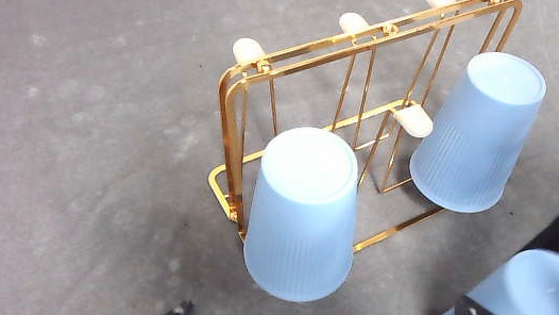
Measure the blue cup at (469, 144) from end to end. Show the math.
Real size ≈ 12.8 cm
Edge pixels: (443, 207), (509, 54)
Size in pixels = √((509 - 443)² + (207 - 54)²) = 167 px
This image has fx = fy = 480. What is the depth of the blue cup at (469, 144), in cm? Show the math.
Depth = focal length · real size / size in pixels = 480 · 12.8 / 167 = 36.8 cm
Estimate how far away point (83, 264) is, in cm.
38.7
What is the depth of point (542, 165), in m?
0.504
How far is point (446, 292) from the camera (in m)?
0.417
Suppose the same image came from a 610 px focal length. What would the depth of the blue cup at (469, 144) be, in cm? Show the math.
Depth = focal length · real size / size in pixels = 610 · 12.8 / 167 = 46.8 cm
